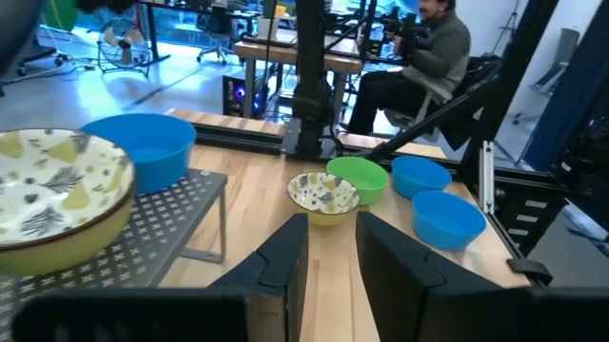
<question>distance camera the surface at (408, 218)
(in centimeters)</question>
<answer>~56.4 cm.</answer>
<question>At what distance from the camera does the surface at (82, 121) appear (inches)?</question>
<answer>~100.4 in.</answer>
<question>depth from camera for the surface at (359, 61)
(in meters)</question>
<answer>~1.838 m.</answer>
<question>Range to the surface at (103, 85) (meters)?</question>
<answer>~3.270 m.</answer>
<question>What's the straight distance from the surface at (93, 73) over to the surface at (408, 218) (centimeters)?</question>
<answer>~419.5 cm.</answer>
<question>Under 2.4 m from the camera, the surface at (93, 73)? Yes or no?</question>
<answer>No.</answer>
